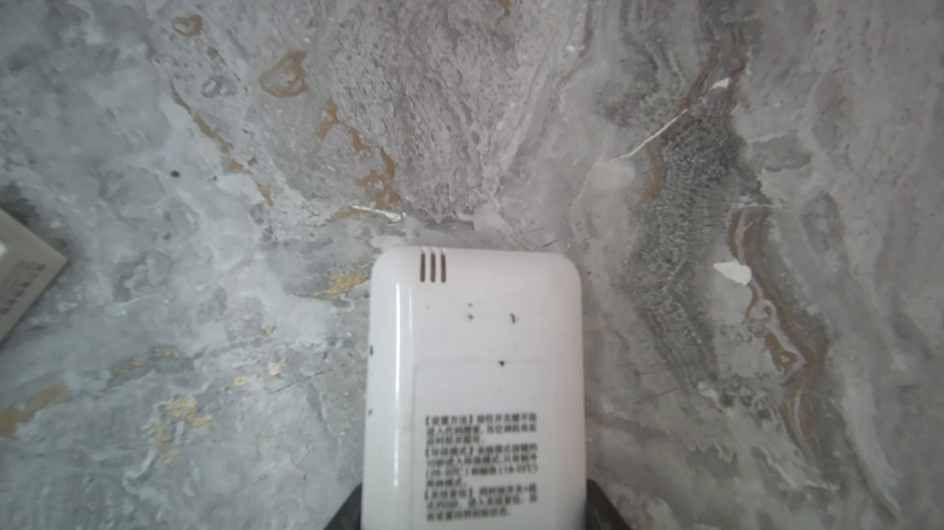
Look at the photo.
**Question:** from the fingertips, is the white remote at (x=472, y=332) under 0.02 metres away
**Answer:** No.

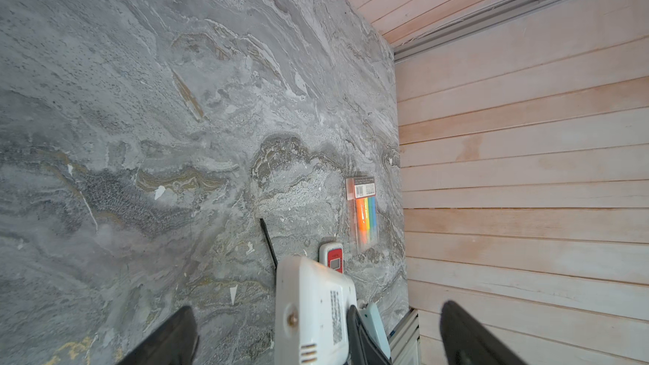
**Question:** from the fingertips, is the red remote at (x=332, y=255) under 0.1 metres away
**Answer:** No.

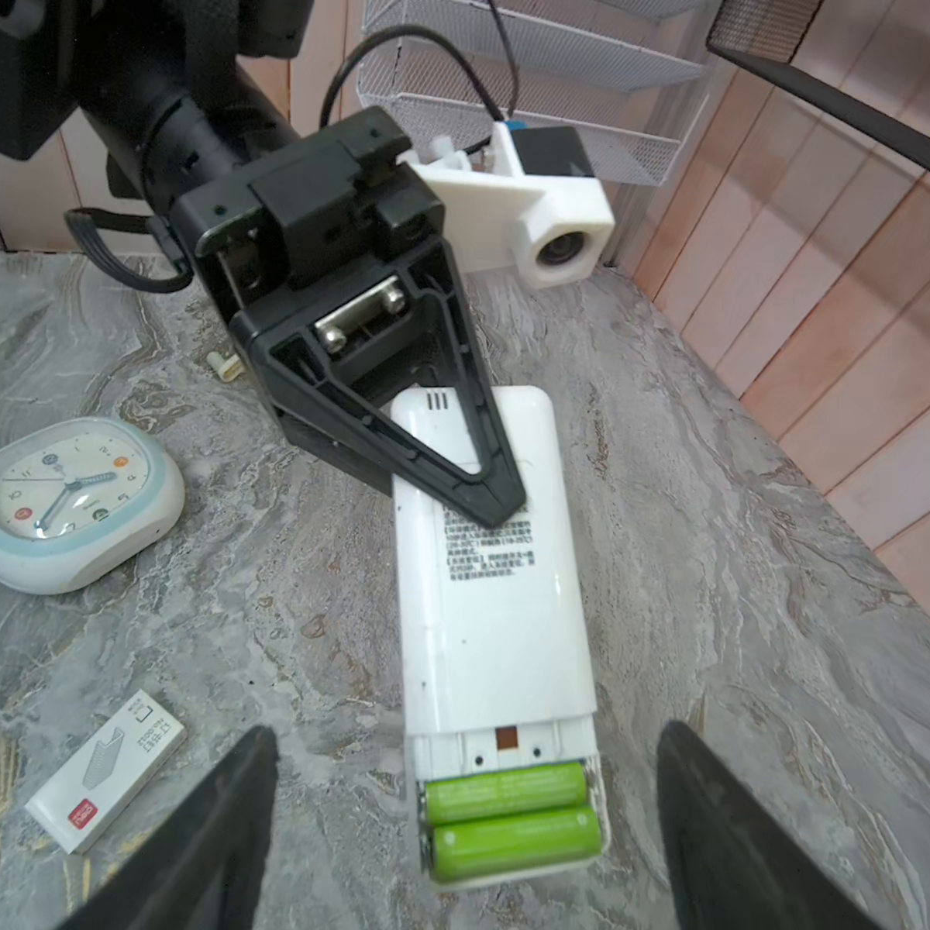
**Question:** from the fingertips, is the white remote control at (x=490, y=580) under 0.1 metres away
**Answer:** Yes.

